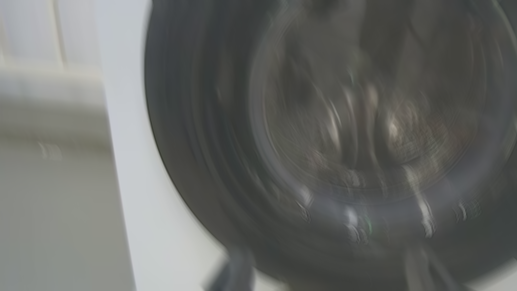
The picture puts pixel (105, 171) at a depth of 1.278 m.
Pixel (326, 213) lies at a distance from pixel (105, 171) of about 0.967 m.
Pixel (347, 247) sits 0.452 m from the camera.
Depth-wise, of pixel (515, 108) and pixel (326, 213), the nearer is pixel (515, 108).
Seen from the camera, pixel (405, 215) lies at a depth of 0.473 m.
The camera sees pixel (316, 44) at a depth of 0.425 m.
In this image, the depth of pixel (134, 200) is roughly 0.502 m.
